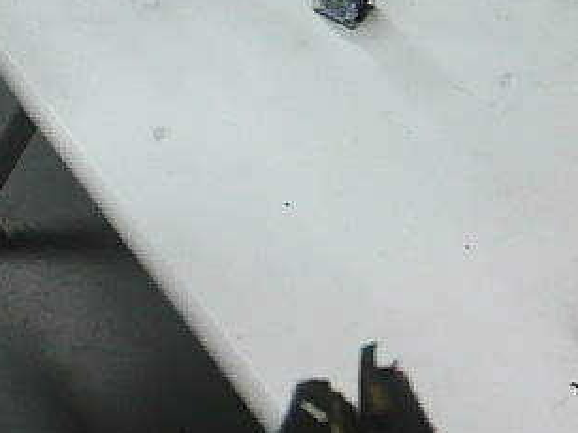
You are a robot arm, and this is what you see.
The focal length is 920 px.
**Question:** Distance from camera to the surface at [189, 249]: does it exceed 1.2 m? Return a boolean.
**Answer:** false

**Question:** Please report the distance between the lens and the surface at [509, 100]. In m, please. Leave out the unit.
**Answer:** 0.584

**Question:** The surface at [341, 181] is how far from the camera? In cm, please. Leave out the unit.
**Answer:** 54.8

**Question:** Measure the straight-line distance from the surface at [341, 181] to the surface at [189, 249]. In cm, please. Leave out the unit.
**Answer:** 9.9

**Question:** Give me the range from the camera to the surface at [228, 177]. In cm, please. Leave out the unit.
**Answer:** 55.1

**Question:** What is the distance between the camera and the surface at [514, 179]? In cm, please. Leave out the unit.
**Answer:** 54.8

